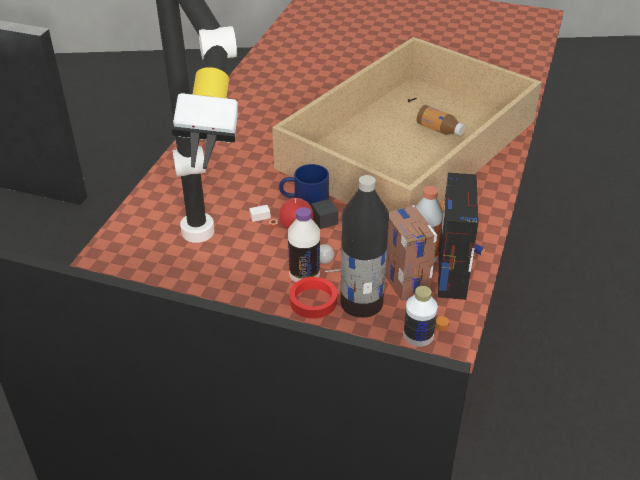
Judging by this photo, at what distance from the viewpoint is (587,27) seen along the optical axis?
13.801 ft

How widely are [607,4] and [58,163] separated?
9.069 feet

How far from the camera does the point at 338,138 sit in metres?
2.164

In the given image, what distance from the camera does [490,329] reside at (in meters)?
2.688

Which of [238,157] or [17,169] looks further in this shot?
[17,169]

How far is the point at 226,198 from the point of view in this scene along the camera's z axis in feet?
6.478

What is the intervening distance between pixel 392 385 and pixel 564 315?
1.616 meters

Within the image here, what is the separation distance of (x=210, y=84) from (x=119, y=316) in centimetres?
42.8

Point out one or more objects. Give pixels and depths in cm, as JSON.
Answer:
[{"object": "mug", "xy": [308, 183], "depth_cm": 197.5}, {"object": "bottle", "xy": [364, 251], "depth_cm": 156.0}]

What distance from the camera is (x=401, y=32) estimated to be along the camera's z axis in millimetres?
2627

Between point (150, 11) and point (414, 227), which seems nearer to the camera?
point (414, 227)

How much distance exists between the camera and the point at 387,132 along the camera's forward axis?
2.185 metres

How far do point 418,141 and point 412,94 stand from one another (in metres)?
0.236

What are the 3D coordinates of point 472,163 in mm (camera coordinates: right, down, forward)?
(369, -185, 2010)

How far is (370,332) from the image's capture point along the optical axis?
1.644 metres

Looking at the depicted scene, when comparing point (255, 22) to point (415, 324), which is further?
point (255, 22)

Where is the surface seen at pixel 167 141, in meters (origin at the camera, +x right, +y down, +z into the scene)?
(-0.645, -0.417, 3.518)

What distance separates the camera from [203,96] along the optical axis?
56.79 inches
